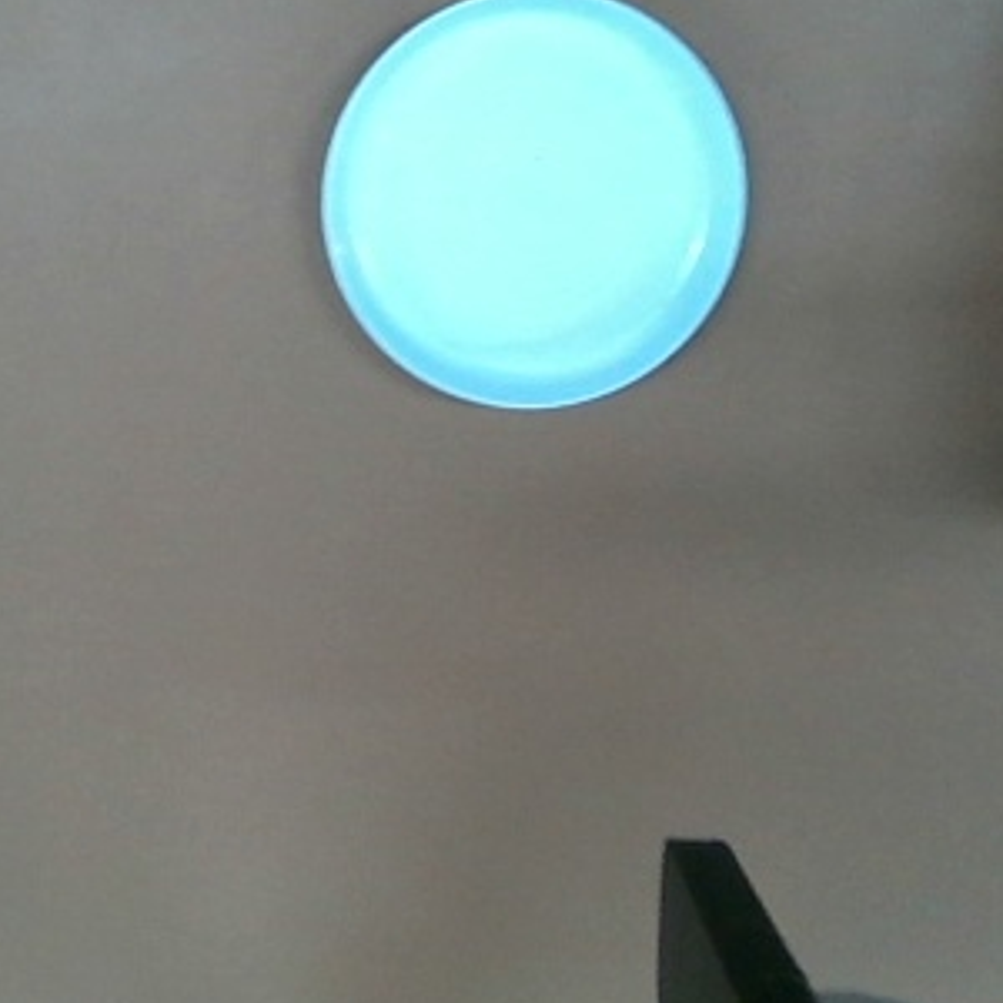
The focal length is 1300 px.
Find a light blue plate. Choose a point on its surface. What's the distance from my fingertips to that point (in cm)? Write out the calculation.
Where the fingertips would meet: pixel (276, 912), depth ~ 16.4 cm
Light blue plate: pixel (536, 175), depth ~ 58.2 cm
Forward = object depth - fingertip depth = 58.2 - 16.4 = 41.8 cm
Right of the fingertips ~ 9.0 cm
Down from the fingertips ~ -17.3 cm
Straight-line distance = sqrt(forward**2 + right**2 + down**2) = sqrt(41.8**2 + 9.0**2 + (-17.3)**2) = 46.1 cm
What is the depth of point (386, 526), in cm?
62.6
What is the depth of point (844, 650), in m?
0.630
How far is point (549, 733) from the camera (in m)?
0.646
